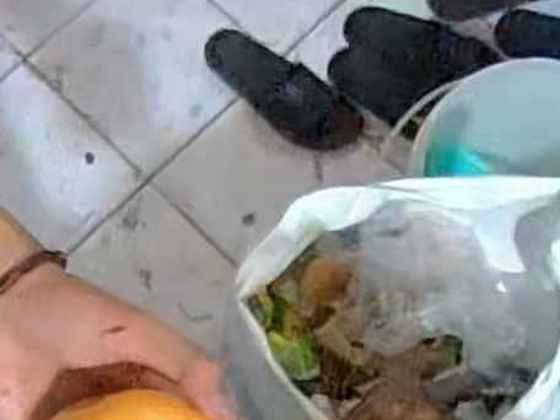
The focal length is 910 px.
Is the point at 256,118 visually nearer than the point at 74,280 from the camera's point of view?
No

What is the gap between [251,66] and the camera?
151.7 centimetres

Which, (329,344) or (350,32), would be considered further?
(350,32)

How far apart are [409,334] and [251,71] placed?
2.300 ft

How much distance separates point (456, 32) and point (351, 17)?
0.184 meters

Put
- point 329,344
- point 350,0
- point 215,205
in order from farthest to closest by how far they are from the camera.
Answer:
point 350,0
point 215,205
point 329,344

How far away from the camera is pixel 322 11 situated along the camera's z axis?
163.3 centimetres

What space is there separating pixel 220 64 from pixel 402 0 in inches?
14.59

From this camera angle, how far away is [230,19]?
5.113ft

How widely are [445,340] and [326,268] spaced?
0.464ft

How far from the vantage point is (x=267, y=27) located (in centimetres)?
162.2

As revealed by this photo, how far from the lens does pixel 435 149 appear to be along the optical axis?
56.00 inches

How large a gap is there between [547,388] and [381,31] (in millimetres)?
904

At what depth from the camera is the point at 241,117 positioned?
1528mm

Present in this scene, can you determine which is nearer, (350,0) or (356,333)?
(356,333)

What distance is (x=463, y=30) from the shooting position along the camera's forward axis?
161.4 centimetres

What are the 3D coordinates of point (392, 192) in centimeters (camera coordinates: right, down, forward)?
(11.0, -1.8, 91.0)

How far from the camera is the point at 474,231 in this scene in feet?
3.410

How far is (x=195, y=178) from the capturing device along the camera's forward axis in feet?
4.932

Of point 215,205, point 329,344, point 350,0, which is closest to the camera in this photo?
point 329,344

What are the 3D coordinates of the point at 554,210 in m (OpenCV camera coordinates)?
(0.294, 0.000, 1.009)

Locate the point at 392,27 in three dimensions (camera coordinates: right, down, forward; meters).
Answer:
(0.200, -0.326, 1.626)

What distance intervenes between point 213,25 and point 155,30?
0.102m
